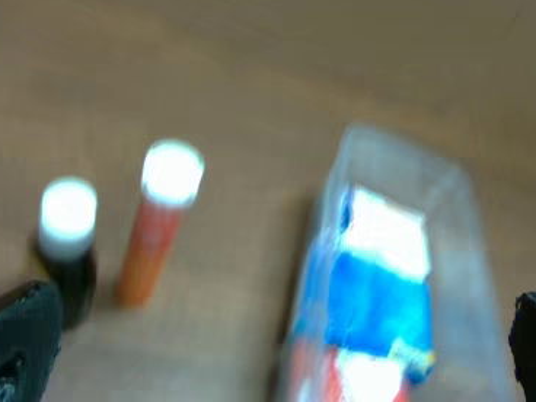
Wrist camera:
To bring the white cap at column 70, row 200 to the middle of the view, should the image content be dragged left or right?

right

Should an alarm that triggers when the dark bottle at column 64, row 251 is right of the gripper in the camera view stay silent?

yes

